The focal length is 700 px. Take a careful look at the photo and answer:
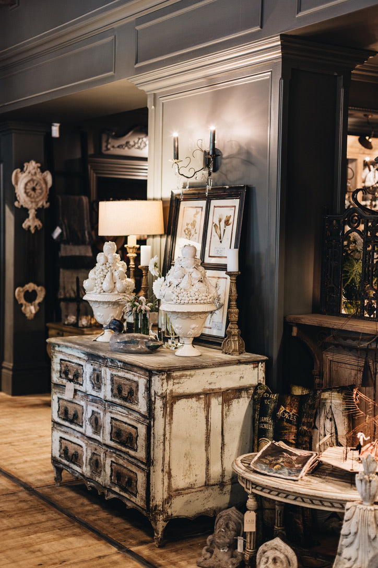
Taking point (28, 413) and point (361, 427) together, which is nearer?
point (361, 427)

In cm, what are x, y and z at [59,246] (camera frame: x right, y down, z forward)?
(-133, -38, 714)

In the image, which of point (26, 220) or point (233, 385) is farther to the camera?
point (26, 220)

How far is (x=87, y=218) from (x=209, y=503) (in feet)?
12.8

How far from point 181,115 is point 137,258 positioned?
2.67m

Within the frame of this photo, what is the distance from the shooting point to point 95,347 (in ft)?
13.2

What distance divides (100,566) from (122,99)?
3572 millimetres

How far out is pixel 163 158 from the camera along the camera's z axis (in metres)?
4.61

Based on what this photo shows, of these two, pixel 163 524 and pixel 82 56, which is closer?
pixel 163 524

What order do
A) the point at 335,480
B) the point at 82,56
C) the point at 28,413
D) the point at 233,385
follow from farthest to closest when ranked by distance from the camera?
the point at 28,413
the point at 82,56
the point at 233,385
the point at 335,480

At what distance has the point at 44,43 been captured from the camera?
5.64 m

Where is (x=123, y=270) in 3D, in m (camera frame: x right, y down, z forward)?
(-0.40, -0.08, 4.29)

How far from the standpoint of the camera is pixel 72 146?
707cm

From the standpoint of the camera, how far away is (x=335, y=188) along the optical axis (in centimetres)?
398

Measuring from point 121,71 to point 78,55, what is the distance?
2.22 feet

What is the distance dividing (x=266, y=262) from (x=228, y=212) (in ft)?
1.33

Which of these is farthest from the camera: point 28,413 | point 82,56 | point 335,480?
point 28,413

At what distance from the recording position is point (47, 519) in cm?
380

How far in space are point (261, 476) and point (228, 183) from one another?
1749 mm

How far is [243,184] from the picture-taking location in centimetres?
397

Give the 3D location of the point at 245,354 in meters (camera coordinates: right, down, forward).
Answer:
(0.30, 0.38, 3.79)

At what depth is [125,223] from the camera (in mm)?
4359

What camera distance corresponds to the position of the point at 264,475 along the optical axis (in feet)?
10.2
